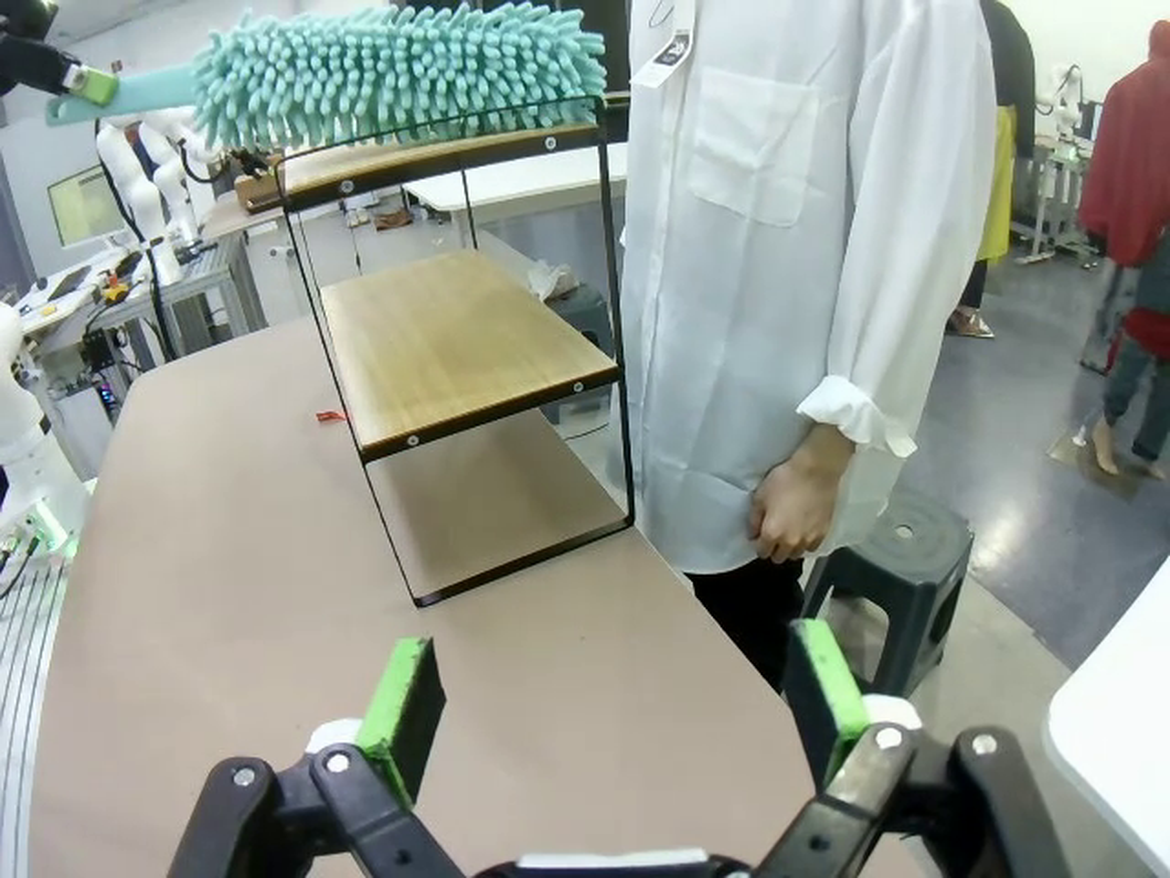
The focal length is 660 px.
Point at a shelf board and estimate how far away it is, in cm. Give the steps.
Pixel: (448, 348)
Endpoints: (338, 377), (548, 309)
Size in the image = sqrt((548 - 338)^2 + (377 - 309)^2) = 221 px
Physical size: about 19.9 cm
Depth = focal length * physical size / size in the image = 660 * 19.9 / 221 = 59.4 cm
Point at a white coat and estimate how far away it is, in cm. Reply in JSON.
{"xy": [810, 191], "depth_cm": 51.8}
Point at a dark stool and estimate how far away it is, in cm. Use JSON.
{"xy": [911, 562], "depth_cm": 108.6}
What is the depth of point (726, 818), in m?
0.356
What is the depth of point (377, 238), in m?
4.901
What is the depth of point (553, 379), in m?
0.485
